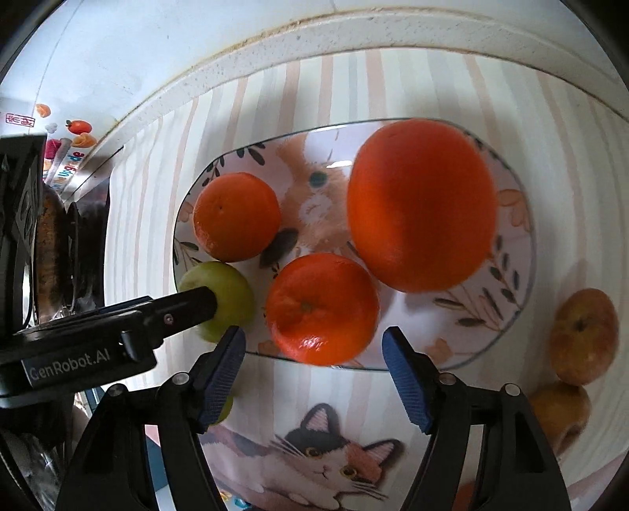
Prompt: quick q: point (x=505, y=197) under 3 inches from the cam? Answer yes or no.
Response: no

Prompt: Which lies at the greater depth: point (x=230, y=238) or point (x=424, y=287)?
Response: point (x=230, y=238)

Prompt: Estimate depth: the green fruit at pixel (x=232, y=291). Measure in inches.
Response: 5.4 inches

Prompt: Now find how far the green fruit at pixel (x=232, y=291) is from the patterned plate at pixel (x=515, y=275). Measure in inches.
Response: 6.6 inches

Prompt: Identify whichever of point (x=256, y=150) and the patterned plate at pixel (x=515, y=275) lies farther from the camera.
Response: point (x=256, y=150)

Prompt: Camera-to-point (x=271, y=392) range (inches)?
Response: 7.3 inches

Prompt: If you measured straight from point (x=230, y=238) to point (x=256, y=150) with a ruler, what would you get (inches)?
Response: 2.9 inches

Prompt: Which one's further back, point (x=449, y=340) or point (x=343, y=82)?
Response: point (x=343, y=82)

